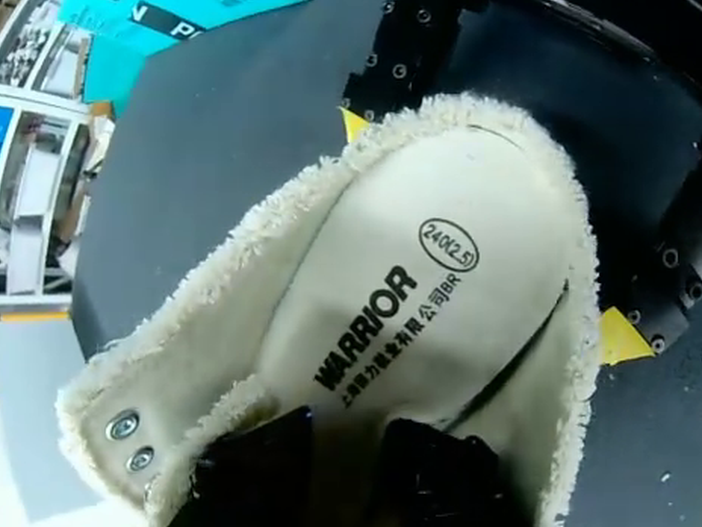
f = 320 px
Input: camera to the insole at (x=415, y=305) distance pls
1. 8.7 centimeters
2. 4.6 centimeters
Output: 1
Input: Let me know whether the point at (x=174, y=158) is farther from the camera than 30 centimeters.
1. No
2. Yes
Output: 1
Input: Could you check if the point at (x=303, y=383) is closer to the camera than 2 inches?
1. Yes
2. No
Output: 2
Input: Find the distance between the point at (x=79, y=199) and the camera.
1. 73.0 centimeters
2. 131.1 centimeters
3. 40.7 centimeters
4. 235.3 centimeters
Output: 2
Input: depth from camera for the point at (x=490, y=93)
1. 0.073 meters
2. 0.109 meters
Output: 2
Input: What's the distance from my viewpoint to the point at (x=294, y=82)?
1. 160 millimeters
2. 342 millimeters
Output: 1
